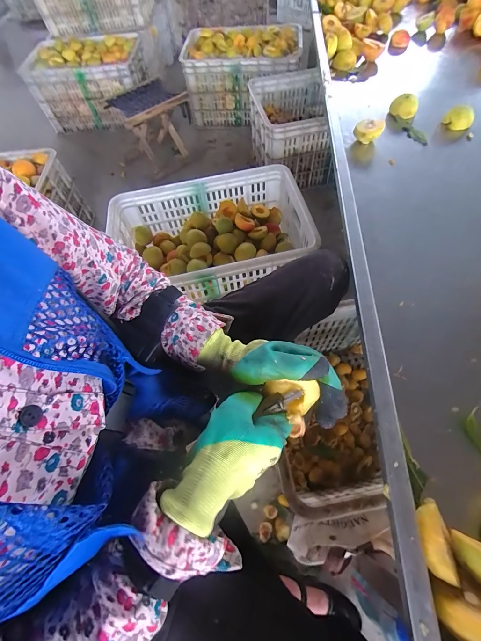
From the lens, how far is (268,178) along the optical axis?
33.26 inches

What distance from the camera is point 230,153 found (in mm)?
1411

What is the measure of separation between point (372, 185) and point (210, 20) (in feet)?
6.310

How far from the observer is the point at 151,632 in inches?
8.36

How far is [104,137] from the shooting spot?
149.2 centimetres

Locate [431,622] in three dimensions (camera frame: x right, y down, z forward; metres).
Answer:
(0.163, 0.258, 0.236)

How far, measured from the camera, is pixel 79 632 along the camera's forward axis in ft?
0.622

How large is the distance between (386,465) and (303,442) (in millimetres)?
408

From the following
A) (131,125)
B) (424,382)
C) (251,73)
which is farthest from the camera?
(251,73)

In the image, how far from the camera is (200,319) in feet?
1.107

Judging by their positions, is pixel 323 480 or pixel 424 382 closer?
pixel 424 382

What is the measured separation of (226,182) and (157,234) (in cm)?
28.1

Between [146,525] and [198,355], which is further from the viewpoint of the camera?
[198,355]

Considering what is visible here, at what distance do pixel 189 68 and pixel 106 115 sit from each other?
47.4 cm

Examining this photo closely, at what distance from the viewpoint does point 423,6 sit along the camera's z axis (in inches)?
39.14

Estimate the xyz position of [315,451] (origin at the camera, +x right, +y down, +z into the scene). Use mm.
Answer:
(181, 316, 666)

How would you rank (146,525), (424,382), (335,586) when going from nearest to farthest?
(146,525), (424,382), (335,586)

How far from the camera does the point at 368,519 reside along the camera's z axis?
20.25 inches

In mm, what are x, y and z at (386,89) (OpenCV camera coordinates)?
(494, -782, 938)

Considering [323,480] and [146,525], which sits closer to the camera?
[146,525]

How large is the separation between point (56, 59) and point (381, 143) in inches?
63.29

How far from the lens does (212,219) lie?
865 mm

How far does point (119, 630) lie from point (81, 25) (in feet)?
7.000
